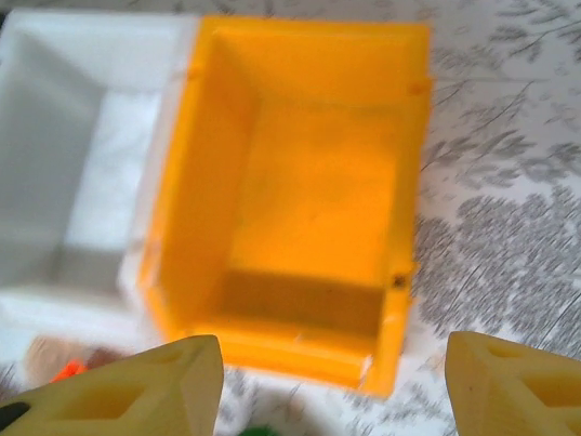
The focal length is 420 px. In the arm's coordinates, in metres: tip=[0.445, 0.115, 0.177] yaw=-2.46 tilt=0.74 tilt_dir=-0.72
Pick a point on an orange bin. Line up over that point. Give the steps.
Orange bin: pixel (304, 203)
Where the gripper would land: (372, 329)
Gap right in the picture ≈ -0.039 m
Gap up in the picture ≈ 0.076 m
Picture right, in the arm's axes = (cos(yaw), sin(yaw)) = (cos(-2.46), sin(-2.46)) = (-0.777, -0.630)
Picture up, in the arm's axes = (-sin(yaw), cos(yaw)) = (0.630, -0.777)
Move = gap right × picture right + gap up × picture up = -0.039 × (-0.777, -0.630) + 0.076 × (0.630, -0.777) = (0.078, -0.034) m
New position = tip + move = (0.445, 0.115) + (0.078, -0.034) = (0.523, 0.081) m
Length of the move = √(0.078² + (-0.034)²) = 0.085 m
Lined up before the move (within 0.02 m)? 0.085 ≥ 0.02, so no
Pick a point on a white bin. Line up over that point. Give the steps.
White bin: pixel (66, 149)
Where the gripper would land: (372, 329)
Gap right in the picture ≈ -0.198 m
Gap up in the picture ≈ 0.117 m
Picture right, in the arm's axes = (cos(yaw), sin(yaw)) = (cos(-2.46), sin(-2.46)) = (-0.777, -0.630)
Picture up, in the arm's axes = (-sin(yaw), cos(yaw)) = (0.630, -0.777)
Move = gap right × picture right + gap up × picture up = -0.198 × (-0.777, -0.630) + 0.117 × (0.630, -0.777) = (0.228, 0.034) m
New position = tip + move = (0.445, 0.115) + (0.228, 0.034) = (0.673, 0.149) m
Length of the move = √(0.228² + 0.034²) = 0.231 m
Lined up before the move (within 0.02 m)? 0.231 ≥ 0.02, so no
